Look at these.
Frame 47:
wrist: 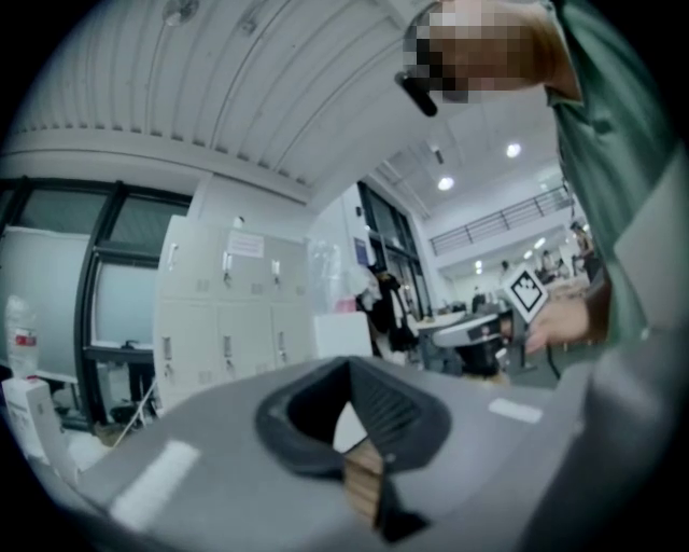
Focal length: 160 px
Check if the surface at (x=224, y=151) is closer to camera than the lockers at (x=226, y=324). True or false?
False
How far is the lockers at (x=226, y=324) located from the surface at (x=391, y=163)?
About 5.23 metres
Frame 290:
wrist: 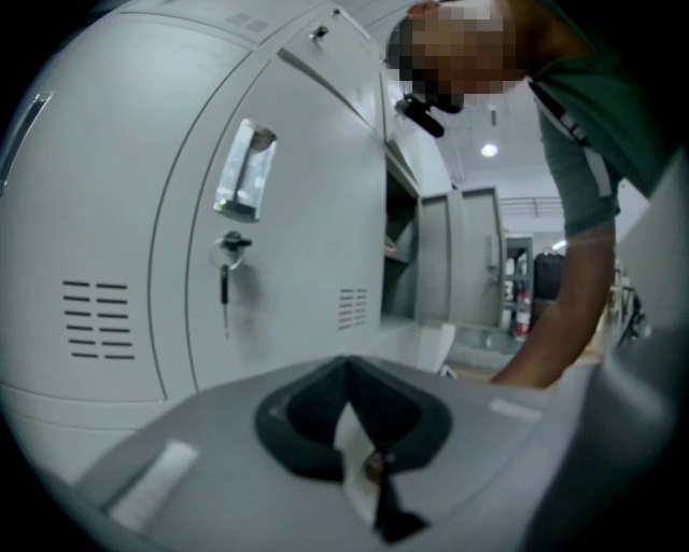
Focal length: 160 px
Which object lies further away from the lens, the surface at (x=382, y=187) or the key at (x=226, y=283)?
The surface at (x=382, y=187)
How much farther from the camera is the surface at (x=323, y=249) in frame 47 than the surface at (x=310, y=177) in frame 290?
1.28 metres
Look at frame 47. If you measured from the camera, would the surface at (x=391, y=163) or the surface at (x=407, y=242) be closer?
The surface at (x=391, y=163)
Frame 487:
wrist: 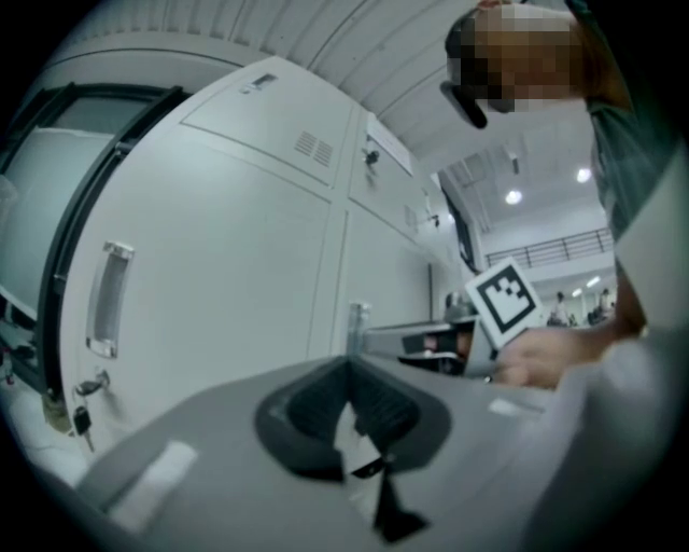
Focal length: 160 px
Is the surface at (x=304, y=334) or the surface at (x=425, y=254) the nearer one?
The surface at (x=304, y=334)
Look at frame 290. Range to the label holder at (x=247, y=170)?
About 0.12 metres
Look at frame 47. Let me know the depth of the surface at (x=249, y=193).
About 1.44 metres
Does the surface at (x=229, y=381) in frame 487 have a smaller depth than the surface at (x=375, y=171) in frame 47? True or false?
True
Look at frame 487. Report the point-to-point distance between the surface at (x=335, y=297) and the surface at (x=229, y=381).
About 0.16 metres
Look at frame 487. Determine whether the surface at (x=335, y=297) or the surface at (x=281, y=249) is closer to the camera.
The surface at (x=281, y=249)
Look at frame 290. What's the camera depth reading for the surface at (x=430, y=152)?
About 0.51 metres
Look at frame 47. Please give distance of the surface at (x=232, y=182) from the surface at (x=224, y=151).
About 0.35 metres
